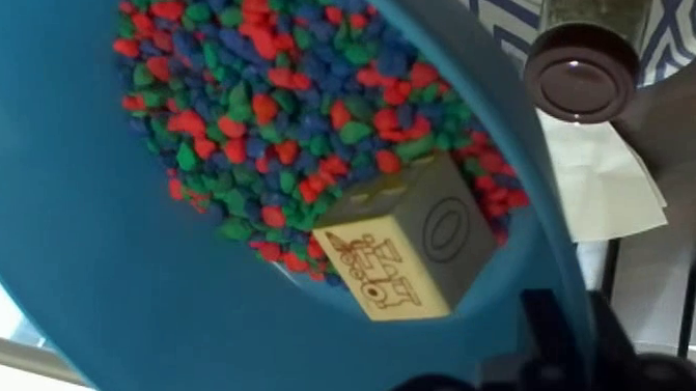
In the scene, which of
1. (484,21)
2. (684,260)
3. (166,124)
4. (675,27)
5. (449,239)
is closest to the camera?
(449,239)

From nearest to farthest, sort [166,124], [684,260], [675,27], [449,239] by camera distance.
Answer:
[449,239] < [166,124] < [675,27] < [684,260]

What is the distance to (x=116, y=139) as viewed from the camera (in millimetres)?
238

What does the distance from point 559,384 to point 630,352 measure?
21mm

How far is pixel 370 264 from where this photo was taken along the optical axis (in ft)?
0.668

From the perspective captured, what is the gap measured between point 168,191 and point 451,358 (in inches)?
4.06

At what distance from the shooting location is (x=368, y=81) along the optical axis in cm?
20.0

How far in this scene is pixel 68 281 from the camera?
0.765 feet

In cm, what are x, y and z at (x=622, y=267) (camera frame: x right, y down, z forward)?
(21.5, 5.6, 57.6)

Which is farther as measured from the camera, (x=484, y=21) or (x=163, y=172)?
(x=484, y=21)

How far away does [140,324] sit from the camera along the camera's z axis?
0.801ft

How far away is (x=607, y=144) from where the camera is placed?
1.536 feet

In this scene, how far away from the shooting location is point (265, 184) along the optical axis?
0.765ft

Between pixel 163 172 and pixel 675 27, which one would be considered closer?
pixel 163 172

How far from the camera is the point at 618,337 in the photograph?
13.8cm

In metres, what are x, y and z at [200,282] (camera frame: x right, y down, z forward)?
(-0.047, 0.028, 0.251)

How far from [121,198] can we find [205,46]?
0.193 ft

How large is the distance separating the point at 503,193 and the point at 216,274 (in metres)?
0.101

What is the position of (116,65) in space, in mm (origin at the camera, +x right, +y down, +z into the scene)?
(-65, -37, 228)

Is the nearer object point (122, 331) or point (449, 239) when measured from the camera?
point (449, 239)

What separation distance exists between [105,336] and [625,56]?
20.5 cm

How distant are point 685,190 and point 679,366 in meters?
0.395

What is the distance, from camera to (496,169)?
201mm
